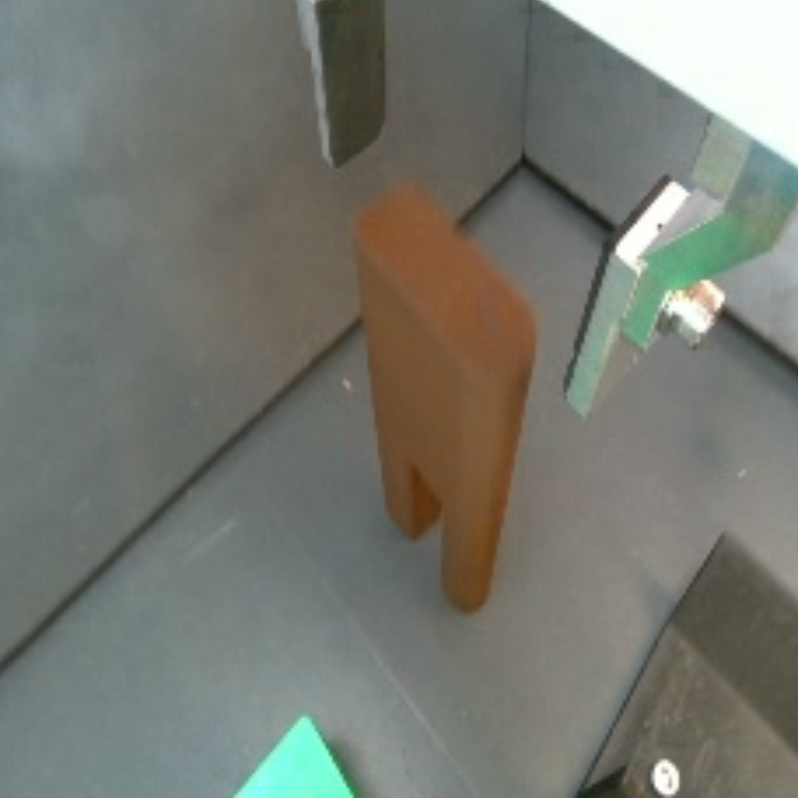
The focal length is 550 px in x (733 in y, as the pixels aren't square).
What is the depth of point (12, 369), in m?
0.24
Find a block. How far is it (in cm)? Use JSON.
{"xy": [449, 341], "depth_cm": 14.6}
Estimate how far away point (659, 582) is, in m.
0.27
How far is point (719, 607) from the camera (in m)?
0.24
